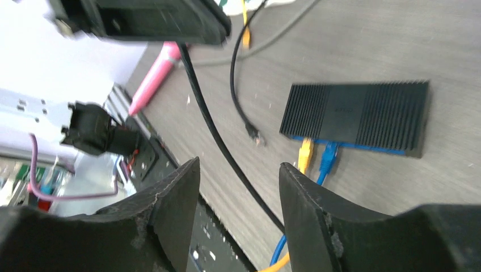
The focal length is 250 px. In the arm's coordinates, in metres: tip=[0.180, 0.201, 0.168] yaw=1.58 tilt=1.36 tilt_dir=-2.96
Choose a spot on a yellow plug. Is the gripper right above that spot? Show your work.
Yellow plug: pixel (308, 144)
Spot straight below the gripper: (329, 199)
Error right in the picture: about -0.009 m
Error up in the picture: about 0.058 m
Picture right, in the arm's axes = (cos(yaw), sin(yaw)) = (cos(1.58), sin(1.58)) = (-0.009, 1.000)
Picture up, in the arm's axes = (-sin(yaw), cos(yaw)) = (-1.000, -0.009)
Move = error right * picture right + error up * picture up = -0.009 * (-0.009, 1.000) + 0.058 * (-1.000, -0.009) = (-0.058, -0.010) m
New position = tip + move = (0.180, 0.201) + (-0.058, -0.010) = (0.122, 0.191) m
Distance to move = sqrt((-0.058)^2 + (-0.010)^2) = 0.059 m
Lined up (within 0.02 m)? 0.059 >= 0.02, so no
